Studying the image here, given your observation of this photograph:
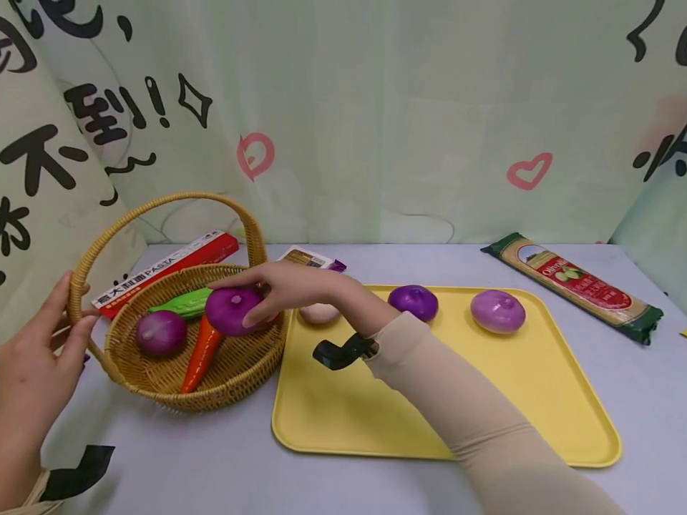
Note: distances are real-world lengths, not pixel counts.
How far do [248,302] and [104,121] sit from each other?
467 mm

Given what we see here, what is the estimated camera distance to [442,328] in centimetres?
58.9

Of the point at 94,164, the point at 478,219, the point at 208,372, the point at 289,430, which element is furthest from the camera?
the point at 478,219

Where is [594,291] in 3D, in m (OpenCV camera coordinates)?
(0.427, 0.064, 0.616)

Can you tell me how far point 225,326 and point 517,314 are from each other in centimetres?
42.6

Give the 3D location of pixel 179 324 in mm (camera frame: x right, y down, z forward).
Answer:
(-243, 109, 505)

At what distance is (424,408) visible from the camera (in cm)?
33.8

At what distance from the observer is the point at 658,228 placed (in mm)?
671

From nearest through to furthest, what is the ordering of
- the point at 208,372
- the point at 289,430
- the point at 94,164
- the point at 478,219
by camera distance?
1. the point at 289,430
2. the point at 208,372
3. the point at 94,164
4. the point at 478,219

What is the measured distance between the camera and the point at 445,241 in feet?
2.479

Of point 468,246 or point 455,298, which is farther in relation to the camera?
point 468,246

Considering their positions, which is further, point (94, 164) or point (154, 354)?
point (94, 164)

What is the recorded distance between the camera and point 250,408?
18.53 inches

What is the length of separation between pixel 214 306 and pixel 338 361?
0.159 metres

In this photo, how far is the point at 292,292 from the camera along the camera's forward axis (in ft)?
1.235

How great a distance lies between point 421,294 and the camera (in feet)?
1.835

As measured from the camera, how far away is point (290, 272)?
378 millimetres

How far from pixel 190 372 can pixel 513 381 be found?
0.461 meters

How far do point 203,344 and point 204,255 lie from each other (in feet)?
0.778

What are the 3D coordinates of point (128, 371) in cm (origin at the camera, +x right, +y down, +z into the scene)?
(-29.4, 17.3, 46.4)

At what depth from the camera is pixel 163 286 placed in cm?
56.1

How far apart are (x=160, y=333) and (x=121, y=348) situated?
57mm

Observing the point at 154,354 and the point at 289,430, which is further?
the point at 154,354
